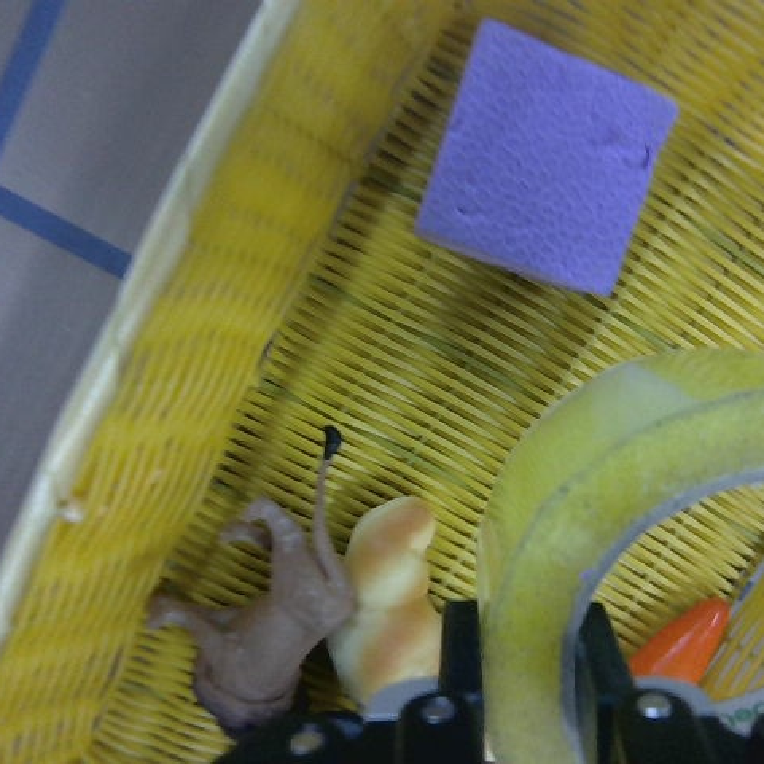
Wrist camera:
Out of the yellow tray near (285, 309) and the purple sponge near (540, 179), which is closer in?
The purple sponge
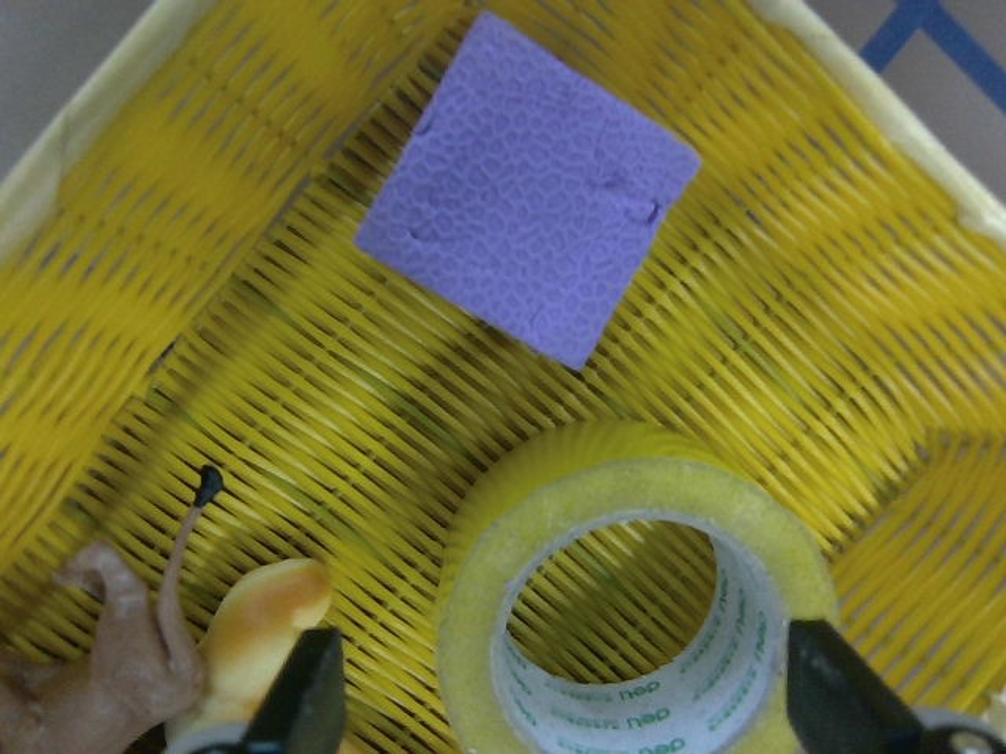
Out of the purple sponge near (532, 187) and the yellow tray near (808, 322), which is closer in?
The purple sponge
